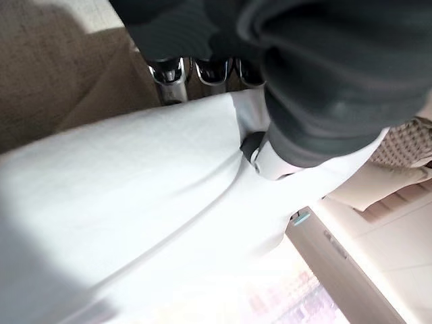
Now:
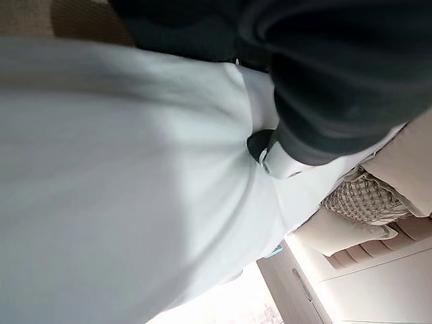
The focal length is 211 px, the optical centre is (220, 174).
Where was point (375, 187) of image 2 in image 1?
[416, 126]
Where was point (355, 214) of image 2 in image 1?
[395, 159]
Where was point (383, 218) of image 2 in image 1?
[424, 157]
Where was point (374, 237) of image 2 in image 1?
[411, 182]
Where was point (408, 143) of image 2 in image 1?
out of view
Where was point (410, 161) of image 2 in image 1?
out of view
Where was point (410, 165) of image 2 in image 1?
out of view
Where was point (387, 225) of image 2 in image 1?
[426, 165]
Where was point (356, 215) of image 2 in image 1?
[395, 160]
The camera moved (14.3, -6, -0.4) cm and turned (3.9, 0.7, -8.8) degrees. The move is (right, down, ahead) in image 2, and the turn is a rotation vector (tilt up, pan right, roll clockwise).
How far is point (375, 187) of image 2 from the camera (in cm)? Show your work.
In image 1: (416, 126)
Lens distortion: small
With the camera's turn undone = (416, 126) rotated by (-3.9, -0.7, 8.8) degrees = (414, 171)
Shift in x = 414 - 375 = 39 px
Pixels from centre = 414 - 220 = 194 px
Depth = (focal length · move right - pixels from centre · move ahead) / shift = (211 · 14.3 - 194 · (-0.4)) / 39 = (3017.3 - (-77.6)) / 39 = 3094.9 / 39 = 79.4 cm
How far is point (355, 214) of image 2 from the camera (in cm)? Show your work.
In image 1: (395, 159)
Lens distortion: small
With the camera's turn undone = (395, 159) rotated by (-3.9, -0.7, 8.8) degrees = (390, 200)
Shift in x = 390 - 355 = 35 px
Pixels from centre = 390 - 220 = 170 px
Depth = (focal length · move right - pixels from centre · move ahead) / shift = (211 · 14.3 - 170 · (-0.4)) / 35 = (3017.3 - (-68)) / 35 = 3085.3 / 35 = 88.2 cm
